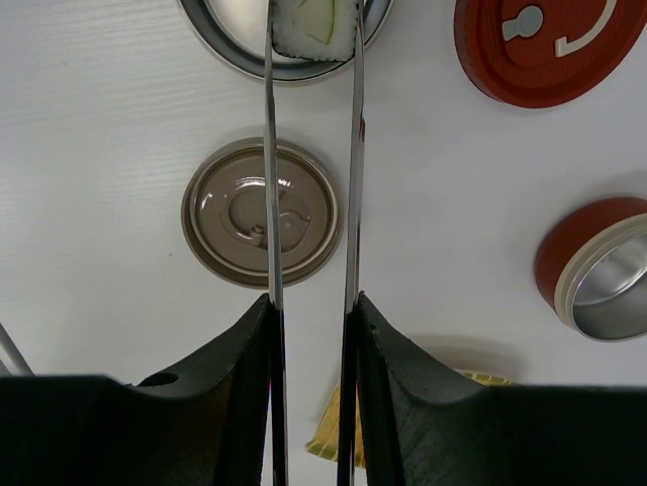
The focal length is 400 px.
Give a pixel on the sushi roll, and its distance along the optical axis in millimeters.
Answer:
(311, 28), 181 millimeters

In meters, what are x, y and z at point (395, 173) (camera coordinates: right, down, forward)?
(0.054, -0.054, 0.293)

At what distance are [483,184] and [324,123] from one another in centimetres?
13.3

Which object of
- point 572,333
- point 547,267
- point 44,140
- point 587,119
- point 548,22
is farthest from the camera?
point 572,333

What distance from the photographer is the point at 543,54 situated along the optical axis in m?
0.24

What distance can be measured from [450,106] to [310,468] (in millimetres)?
426

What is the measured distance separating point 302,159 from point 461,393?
0.23 meters

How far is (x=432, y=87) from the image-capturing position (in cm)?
26.5

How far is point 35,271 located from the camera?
0.31 m

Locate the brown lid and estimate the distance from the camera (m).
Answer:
(233,218), 0.293 m

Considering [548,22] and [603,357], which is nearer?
[548,22]

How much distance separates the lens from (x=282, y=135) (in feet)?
0.89

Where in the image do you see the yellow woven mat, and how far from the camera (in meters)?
[329, 433], 0.399 meters

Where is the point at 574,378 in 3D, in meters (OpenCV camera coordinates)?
(0.279, 0.146, 0.434)

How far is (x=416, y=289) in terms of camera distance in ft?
1.15

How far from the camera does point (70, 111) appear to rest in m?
0.25

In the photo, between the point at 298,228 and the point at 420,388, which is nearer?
the point at 420,388

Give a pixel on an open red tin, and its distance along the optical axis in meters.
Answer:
(596, 278), 0.355 meters

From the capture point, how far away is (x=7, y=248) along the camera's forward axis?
0.29 meters

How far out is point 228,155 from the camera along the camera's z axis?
26.9 centimetres

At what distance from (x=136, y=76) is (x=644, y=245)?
41.4 cm
